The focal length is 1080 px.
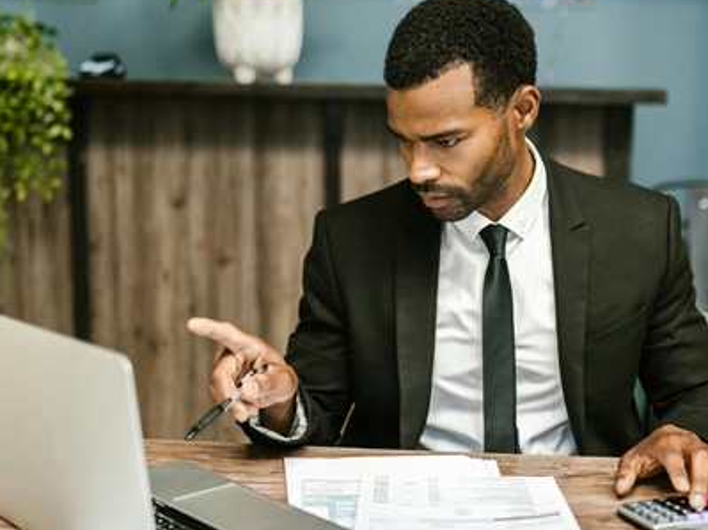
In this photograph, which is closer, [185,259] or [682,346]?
[682,346]

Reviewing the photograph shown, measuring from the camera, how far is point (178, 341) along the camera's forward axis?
10.2 ft

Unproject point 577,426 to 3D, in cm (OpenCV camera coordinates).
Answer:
(35, 25, 169)

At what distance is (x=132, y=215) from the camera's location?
3048 millimetres

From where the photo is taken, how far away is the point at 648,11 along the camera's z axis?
3.37m

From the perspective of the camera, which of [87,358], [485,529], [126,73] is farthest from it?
[126,73]

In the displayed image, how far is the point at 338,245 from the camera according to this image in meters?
1.79

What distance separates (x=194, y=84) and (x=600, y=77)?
1318mm

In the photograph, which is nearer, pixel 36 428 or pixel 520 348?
pixel 36 428

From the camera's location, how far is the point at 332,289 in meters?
1.79

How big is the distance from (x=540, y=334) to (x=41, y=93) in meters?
1.72

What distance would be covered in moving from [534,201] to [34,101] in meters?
1.64

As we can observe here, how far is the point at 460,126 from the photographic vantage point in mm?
1563

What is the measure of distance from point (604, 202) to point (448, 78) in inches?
15.3

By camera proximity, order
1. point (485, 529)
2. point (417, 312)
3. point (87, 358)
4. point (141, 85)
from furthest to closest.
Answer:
1. point (141, 85)
2. point (417, 312)
3. point (485, 529)
4. point (87, 358)

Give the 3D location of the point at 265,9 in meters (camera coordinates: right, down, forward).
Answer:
(-0.24, -0.70, 2.99)

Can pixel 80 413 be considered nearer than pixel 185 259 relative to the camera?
Yes

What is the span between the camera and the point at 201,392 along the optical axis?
10.3ft

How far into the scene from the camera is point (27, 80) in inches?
113

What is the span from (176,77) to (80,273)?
76 centimetres

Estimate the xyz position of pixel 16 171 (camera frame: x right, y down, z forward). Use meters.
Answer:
(-0.91, -0.25, 2.98)

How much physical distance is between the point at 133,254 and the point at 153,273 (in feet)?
0.25

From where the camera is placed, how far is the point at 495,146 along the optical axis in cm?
161
